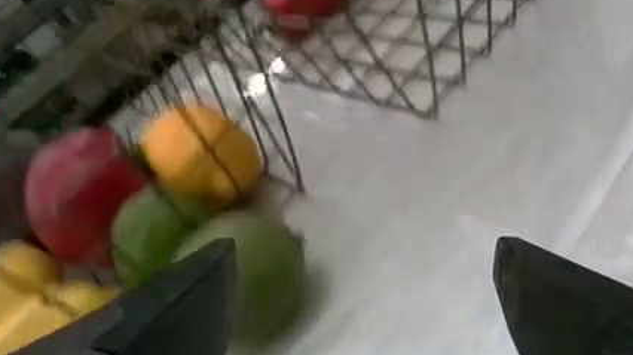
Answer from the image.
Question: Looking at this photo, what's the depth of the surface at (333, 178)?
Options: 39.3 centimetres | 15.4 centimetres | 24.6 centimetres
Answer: 24.6 centimetres

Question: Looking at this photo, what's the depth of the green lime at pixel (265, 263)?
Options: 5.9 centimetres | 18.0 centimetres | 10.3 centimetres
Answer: 18.0 centimetres

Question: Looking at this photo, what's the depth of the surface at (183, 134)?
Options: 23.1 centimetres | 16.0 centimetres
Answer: 23.1 centimetres

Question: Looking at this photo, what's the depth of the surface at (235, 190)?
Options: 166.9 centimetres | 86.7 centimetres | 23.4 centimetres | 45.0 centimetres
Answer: 23.4 centimetres

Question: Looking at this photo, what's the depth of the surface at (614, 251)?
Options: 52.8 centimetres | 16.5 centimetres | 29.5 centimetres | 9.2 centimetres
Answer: 16.5 centimetres

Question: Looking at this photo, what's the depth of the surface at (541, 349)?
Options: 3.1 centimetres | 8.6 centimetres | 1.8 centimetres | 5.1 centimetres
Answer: 8.6 centimetres

